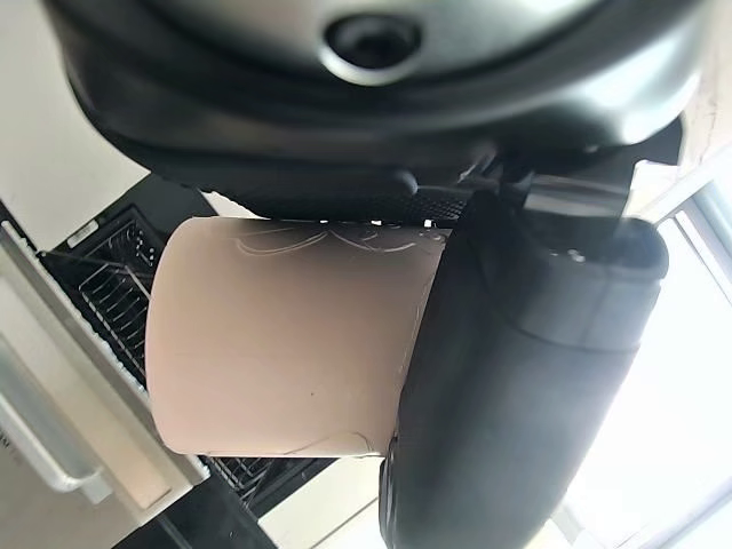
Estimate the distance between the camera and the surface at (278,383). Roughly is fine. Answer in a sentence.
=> The surface at (278,383) is at a depth of 3 in.
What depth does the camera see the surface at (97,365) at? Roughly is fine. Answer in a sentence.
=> Seen from the camera, the surface at (97,365) lies at a depth of 13 in.
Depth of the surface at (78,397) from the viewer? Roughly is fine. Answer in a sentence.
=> From the lens, the surface at (78,397) is about 12 in away.
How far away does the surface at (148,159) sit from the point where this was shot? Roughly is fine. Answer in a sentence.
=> The surface at (148,159) lies at roughly 2 in from the camera.
